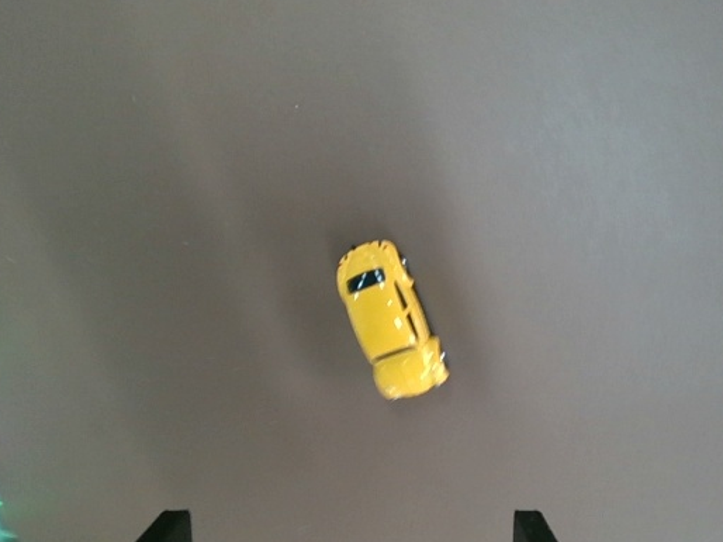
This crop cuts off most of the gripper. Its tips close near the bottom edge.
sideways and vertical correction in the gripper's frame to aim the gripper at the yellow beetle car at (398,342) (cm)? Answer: Shift 1.6 centimetres to the right and 2.9 centimetres up.
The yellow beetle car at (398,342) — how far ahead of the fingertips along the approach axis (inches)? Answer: 7.0 inches along the approach axis.
